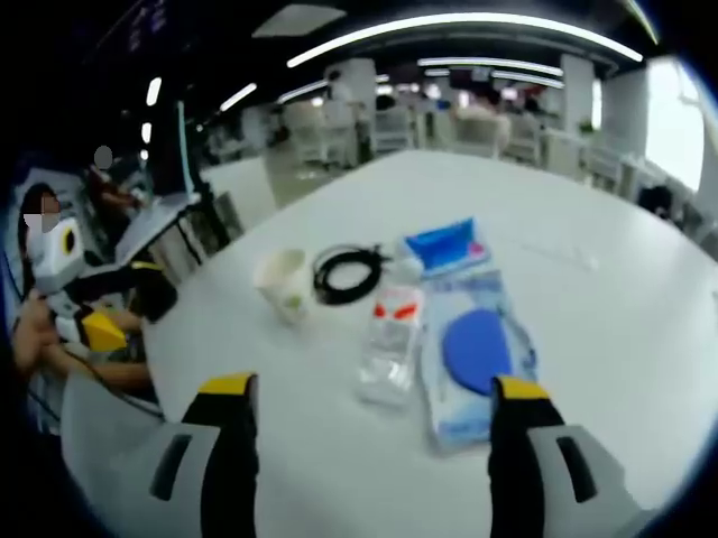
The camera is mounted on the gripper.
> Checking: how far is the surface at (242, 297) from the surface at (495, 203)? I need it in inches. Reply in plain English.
Best guess: 22.2 in.
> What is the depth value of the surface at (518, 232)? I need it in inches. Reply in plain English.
About 15.4 in.
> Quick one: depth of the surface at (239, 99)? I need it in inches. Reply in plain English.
133.9 in from the camera.
